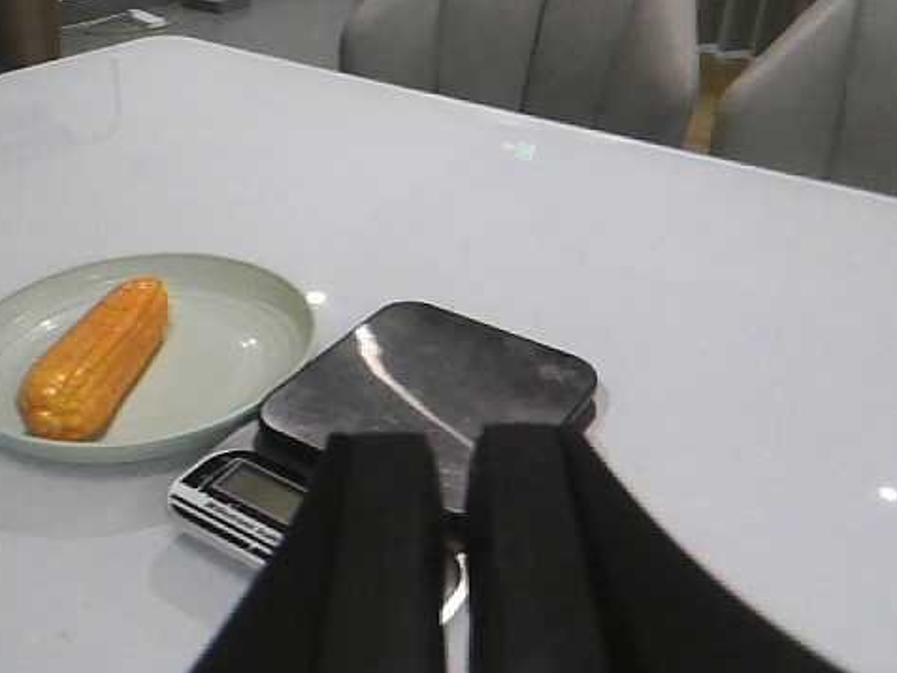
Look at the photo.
how far is it the plate at pixel column 240, row 330 to the corn at pixel column 85, row 374
[inches] Number only.
4.7
Please identify which of the plate at pixel column 240, row 330 and the corn at pixel column 85, row 374 is nearest the camera.
corn
Width of the corn at pixel column 85, row 374 please. [inches] Number only.
1.7
